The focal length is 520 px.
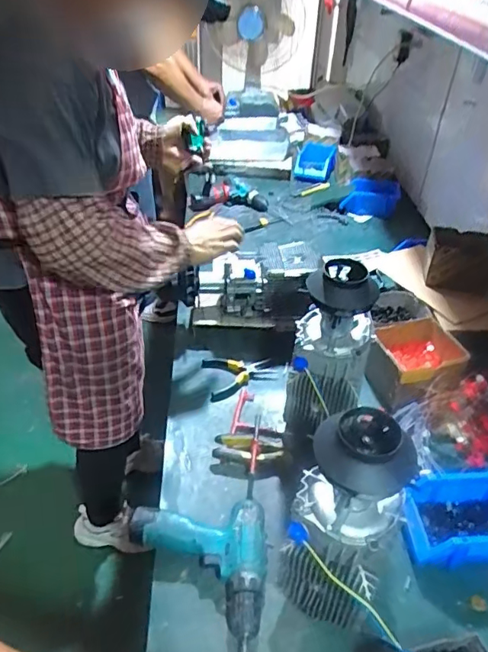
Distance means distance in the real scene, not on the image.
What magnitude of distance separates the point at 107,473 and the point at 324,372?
105.1 cm

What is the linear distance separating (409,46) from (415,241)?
71.2cm

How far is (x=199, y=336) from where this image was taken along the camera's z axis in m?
1.172

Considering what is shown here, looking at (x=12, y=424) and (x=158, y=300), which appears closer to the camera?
(x=12, y=424)

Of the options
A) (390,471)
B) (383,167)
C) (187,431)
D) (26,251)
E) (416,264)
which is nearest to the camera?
(390,471)

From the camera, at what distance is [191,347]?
45.47 inches

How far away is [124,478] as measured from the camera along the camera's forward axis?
1678 mm

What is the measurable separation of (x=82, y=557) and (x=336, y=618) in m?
1.042

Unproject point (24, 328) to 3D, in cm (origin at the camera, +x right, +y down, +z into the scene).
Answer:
(-45.9, 0.6, 108.9)

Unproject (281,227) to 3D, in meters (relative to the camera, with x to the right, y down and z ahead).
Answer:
(0.116, -0.302, 1.604)

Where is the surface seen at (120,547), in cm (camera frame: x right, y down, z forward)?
(-35.4, 63.0, 148.5)

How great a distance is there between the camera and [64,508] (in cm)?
159.8

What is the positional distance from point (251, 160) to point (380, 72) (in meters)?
0.522

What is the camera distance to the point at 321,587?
26.44 inches

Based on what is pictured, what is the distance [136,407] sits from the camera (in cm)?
119.0

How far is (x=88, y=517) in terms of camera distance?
4.916 feet

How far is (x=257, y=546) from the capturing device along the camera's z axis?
75.1cm

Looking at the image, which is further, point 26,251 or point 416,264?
point 416,264

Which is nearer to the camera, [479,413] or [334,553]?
[334,553]

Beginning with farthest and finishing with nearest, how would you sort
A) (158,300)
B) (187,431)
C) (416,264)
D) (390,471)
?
(158,300)
(416,264)
(187,431)
(390,471)

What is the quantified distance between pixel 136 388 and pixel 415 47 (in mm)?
1348

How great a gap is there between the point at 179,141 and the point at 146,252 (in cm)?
47.2

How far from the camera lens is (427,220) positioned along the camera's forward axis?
171.0 centimetres
